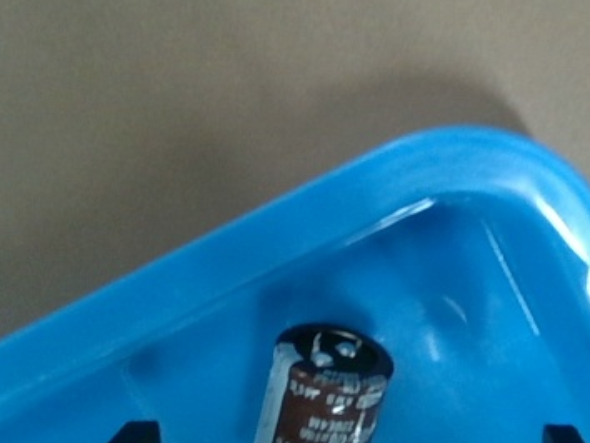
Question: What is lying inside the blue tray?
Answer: A brown capacitor

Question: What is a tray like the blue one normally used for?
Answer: Holding or carrying things

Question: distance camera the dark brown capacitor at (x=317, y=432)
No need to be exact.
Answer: About 6 inches

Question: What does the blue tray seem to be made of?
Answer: It seems to be made of shiny plastic.

